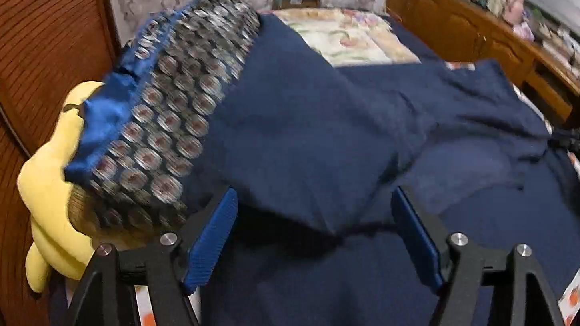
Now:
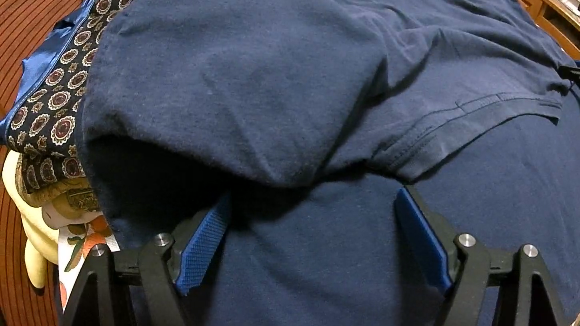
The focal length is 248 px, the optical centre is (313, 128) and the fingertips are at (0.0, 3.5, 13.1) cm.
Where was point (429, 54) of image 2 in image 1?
[427, 140]
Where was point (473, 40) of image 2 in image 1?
[464, 127]
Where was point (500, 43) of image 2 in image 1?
[485, 126]
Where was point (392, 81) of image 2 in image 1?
[403, 166]
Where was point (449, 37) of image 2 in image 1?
[443, 126]
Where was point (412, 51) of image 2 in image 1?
[414, 140]
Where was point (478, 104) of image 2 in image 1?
[459, 179]
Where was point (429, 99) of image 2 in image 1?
[424, 177]
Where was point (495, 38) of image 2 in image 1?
[482, 122]
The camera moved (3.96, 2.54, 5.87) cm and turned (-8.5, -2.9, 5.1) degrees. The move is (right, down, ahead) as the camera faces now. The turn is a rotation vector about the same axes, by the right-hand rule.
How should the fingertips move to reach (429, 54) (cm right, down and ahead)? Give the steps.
Same point in image 1: (427, 140)
Lens distortion: too large to triangulate
Depth ~ 17.2 cm
Right of the camera ~ 9.1 cm
Down from the camera ~ -5.8 cm
From the fingertips = (right, down, depth) - fingertips = (9.1, -5.8, 17.2) - (0.0, 3.5, 13.1) = (9.1, -9.3, 4.1) cm
If I closed now, would that point be between the fingertips? no
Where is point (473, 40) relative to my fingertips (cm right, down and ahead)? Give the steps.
Same point in image 1: (464, 127)
Lens distortion: too large to triangulate
Depth ~ 17.9 cm
Right of the camera ~ 14.5 cm
Down from the camera ~ -8.0 cm
From the fingertips = (right, down, depth) - fingertips = (14.5, -8.0, 17.9) - (0.0, 3.5, 13.1) = (14.5, -11.5, 4.8) cm
If I closed now, would that point be between the fingertips? no
